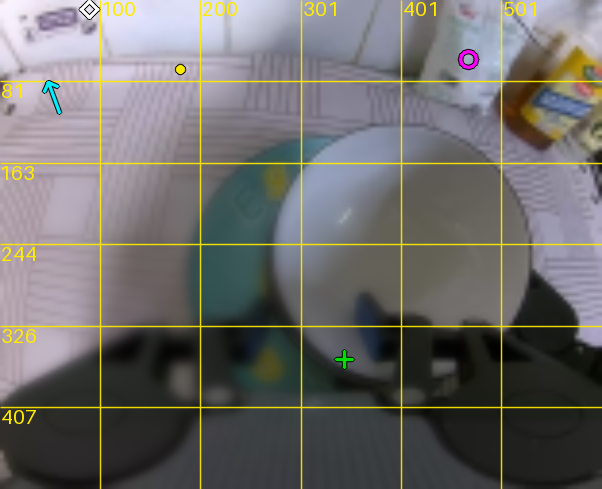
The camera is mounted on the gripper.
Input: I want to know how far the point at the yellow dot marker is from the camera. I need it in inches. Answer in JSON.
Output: {"answer_in": 12.1}
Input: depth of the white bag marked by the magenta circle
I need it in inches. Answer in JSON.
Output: {"answer_in": 10.3}
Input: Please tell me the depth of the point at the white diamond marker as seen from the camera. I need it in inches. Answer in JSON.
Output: {"answer_in": 9.0}
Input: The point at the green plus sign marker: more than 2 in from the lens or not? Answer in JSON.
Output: {"answer": true}
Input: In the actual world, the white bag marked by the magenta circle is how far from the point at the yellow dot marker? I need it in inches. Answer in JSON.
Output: {"answer_in": 12.1}
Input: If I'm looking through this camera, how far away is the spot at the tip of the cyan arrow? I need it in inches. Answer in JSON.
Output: {"answer_in": 10.9}
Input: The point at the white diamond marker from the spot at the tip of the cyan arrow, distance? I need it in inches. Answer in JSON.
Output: {"answer_in": 4.4}
